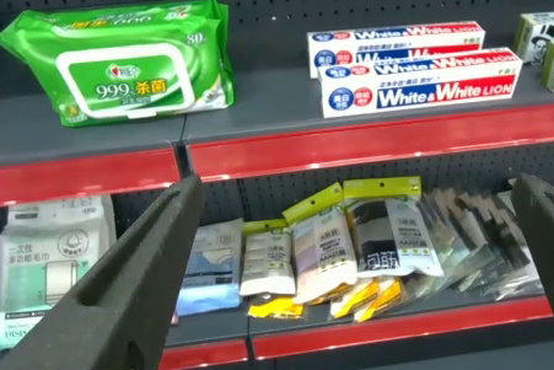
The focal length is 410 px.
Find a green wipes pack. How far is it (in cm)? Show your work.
Location: (117, 62)
Edge pixels: (31, 70), (226, 55)
Apparent size = sqrt((226 - 31)^2 + (70 - 55)^2) = 196 px
Real size ≈ 18.5 cm
Distance = focal length * real size / apparent size = 410 * 18.5 / 196 = 38.7 cm
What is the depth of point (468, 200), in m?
0.833
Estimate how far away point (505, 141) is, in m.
0.434
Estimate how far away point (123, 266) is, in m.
0.089
